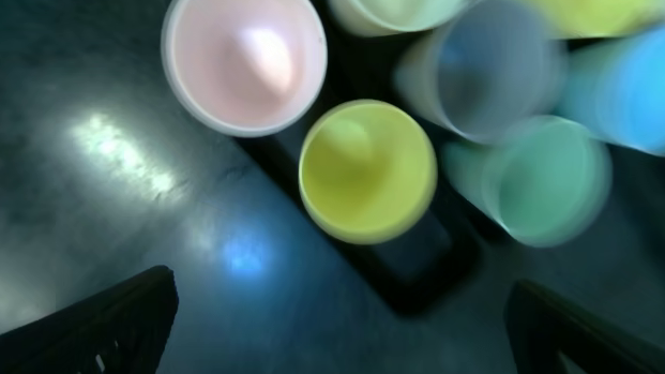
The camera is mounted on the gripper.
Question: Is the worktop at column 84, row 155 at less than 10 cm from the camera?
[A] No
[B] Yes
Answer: A

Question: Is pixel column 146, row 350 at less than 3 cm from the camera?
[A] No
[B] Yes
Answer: A

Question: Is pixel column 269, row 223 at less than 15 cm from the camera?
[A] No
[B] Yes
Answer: A

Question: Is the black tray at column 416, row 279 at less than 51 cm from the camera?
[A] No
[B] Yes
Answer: B

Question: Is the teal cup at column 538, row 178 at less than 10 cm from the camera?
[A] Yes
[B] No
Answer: B

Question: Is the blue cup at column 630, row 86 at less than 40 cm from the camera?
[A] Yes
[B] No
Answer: A

